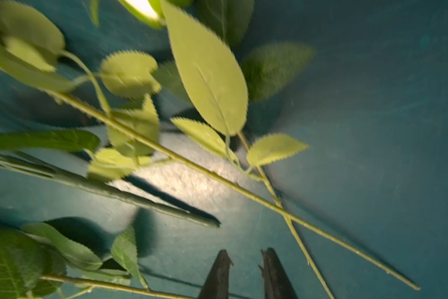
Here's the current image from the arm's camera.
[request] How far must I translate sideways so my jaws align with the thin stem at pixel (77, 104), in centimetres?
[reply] About 10.8 cm left.
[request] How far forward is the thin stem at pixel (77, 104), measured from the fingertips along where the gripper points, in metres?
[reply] Still 0.059 m.
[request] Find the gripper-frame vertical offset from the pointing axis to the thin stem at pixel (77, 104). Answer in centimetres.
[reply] Shift 5.9 cm up.
